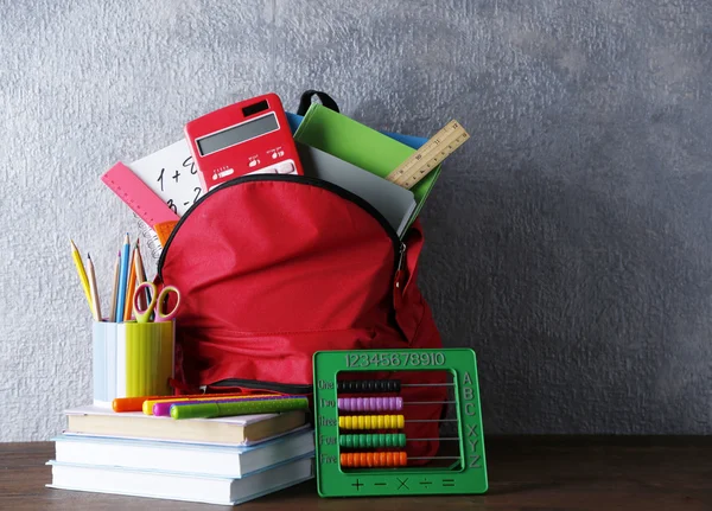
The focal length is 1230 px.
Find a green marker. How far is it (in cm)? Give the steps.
Pixel: (237, 408)
Edge pixels: (171, 413), (307, 403)
Apparent span = √((307 - 171)² + (413 - 403)²) = 136 px
Actual span ≈ 13.8 cm
Distance = focal length · actual span / apparent span = 1230 · 13.8 / 136 = 124.8 cm
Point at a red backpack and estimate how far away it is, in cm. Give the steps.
Pixel: (296, 291)
Edge pixels: (165, 246), (440, 343)
Apparent span = √((440 - 165)² + (343 - 246)²) = 292 px
Actual span ≈ 32.3 cm
Distance = focal length · actual span / apparent span = 1230 · 32.3 / 292 = 136.1 cm
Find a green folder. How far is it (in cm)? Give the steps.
Pixel: (360, 147)
Edge pixels: (304, 116), (432, 186)
Apparent span = √((432 - 304)² + (186 - 116)²) = 146 px
Actual span ≈ 17.6 cm
Distance = focal length · actual span / apparent span = 1230 · 17.6 / 146 = 148.3 cm
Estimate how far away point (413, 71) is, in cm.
163.1
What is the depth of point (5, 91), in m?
1.61
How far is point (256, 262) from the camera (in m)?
1.35
